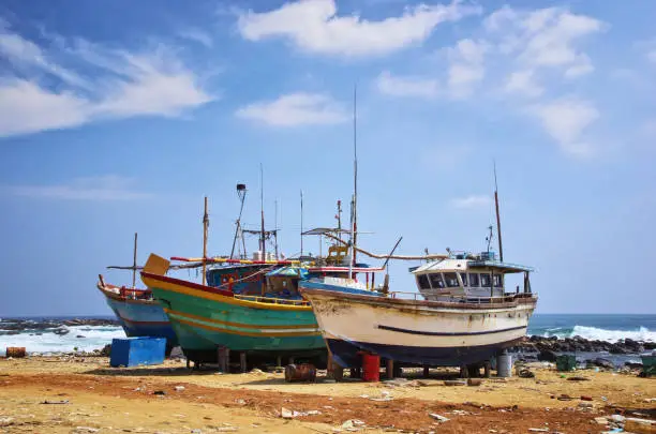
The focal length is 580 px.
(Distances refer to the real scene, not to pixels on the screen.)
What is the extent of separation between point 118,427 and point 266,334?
12.3m

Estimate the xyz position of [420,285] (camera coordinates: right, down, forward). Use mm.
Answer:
(3378, 2500, 21281)

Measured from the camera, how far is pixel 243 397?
42.4 feet

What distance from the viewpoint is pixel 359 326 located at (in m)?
17.3

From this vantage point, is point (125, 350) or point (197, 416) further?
point (125, 350)

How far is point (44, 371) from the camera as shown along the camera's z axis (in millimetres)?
21766

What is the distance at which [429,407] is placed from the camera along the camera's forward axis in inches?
468

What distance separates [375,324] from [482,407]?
554cm

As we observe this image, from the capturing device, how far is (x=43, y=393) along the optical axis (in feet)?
41.9

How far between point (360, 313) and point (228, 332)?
572cm

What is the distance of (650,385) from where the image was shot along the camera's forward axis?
1777 centimetres

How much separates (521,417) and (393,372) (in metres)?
7.43

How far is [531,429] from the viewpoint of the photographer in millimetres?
9906

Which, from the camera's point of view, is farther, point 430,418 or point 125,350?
point 125,350

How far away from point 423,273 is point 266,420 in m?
11.9

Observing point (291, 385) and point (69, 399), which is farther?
point (291, 385)

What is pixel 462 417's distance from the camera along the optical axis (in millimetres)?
10938

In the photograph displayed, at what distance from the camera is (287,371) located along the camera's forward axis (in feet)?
56.2

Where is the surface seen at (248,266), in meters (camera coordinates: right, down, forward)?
(-3.45, 2.13, 25.22)

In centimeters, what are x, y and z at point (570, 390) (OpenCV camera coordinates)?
(667, 477, 1605)

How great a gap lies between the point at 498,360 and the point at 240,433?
14.5 m

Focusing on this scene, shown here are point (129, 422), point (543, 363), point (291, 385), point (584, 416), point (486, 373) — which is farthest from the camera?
point (543, 363)

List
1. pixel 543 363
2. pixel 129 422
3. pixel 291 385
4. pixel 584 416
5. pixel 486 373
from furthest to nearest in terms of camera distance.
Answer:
pixel 543 363 → pixel 486 373 → pixel 291 385 → pixel 584 416 → pixel 129 422
